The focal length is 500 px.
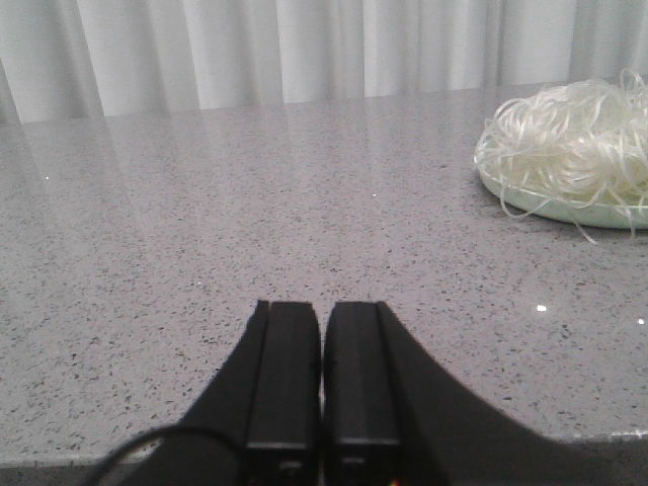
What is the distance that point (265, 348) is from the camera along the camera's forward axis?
9.4 cm

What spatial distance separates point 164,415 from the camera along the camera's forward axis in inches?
8.27

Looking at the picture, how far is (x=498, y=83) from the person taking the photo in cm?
78.1

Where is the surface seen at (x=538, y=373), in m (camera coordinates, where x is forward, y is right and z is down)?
(0.214, 0.091, 0.065)

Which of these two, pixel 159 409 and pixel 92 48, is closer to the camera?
pixel 159 409

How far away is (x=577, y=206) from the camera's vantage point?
330mm

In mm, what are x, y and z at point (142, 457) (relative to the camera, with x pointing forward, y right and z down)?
(182, -66, 86)

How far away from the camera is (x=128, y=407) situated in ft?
0.708

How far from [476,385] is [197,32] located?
690mm

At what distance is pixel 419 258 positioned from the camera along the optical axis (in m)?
0.309

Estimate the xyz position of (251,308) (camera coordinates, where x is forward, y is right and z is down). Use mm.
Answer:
(275, -41, 49)

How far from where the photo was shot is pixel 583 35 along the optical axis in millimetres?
758

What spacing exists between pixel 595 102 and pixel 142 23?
24.89 inches

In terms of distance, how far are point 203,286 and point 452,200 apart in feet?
0.653

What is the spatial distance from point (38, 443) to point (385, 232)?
0.229 m

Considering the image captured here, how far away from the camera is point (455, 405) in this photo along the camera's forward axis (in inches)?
2.93

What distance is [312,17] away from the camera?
73.7cm

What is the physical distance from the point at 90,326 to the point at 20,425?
0.068 metres

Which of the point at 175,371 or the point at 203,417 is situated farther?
the point at 175,371

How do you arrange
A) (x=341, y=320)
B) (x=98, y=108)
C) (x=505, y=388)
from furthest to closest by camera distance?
(x=98, y=108)
(x=505, y=388)
(x=341, y=320)

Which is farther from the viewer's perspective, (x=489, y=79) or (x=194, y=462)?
(x=489, y=79)

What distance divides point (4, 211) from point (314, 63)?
0.482 metres

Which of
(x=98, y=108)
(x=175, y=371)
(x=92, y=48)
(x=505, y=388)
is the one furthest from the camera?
(x=98, y=108)
